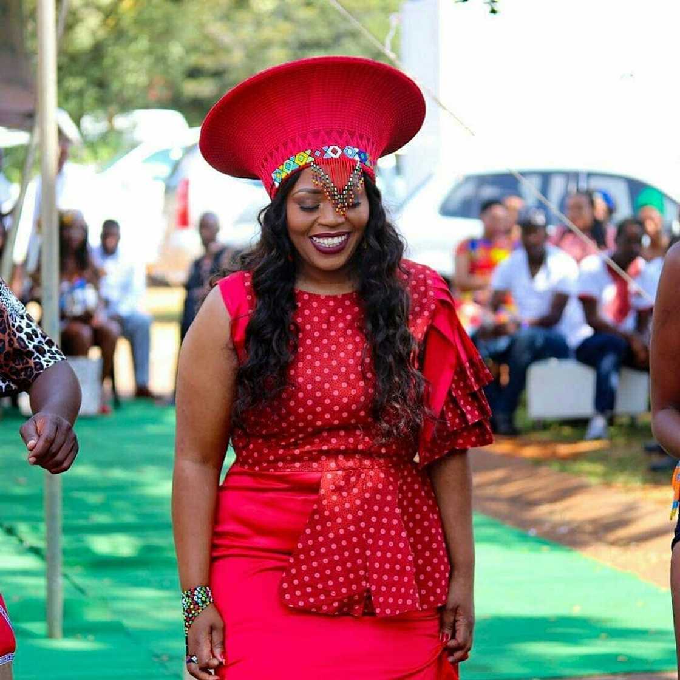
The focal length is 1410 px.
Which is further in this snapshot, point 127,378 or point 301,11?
point 301,11

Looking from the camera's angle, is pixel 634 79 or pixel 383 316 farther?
pixel 634 79

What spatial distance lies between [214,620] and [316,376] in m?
0.64

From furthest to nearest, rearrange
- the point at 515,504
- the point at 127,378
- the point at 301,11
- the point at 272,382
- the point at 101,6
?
the point at 301,11, the point at 101,6, the point at 127,378, the point at 515,504, the point at 272,382

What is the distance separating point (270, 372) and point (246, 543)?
0.43 metres

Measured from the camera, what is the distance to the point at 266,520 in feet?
11.3

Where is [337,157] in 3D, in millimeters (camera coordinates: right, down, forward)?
(-5, -453, 3494)

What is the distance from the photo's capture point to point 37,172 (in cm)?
2136

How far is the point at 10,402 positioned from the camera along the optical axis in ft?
41.9

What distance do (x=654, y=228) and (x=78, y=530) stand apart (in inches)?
217

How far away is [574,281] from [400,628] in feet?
26.6

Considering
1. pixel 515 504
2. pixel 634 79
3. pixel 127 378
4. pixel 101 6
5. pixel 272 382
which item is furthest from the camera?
pixel 101 6

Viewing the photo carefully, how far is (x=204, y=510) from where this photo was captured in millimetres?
3492

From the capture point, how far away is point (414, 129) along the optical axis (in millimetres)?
3760

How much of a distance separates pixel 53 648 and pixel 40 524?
94.0 inches

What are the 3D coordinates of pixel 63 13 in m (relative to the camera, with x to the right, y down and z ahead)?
(-1.40, -1.65, 7.10)

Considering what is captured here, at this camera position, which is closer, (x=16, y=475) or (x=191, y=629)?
(x=191, y=629)

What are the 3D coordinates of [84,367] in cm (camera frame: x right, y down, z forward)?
(-216, 23, 1191)

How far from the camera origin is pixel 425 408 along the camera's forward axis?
138 inches

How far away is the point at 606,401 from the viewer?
1101 cm

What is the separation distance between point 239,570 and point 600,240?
8625mm

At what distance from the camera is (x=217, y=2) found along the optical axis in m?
31.2

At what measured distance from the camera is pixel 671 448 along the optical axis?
3307mm
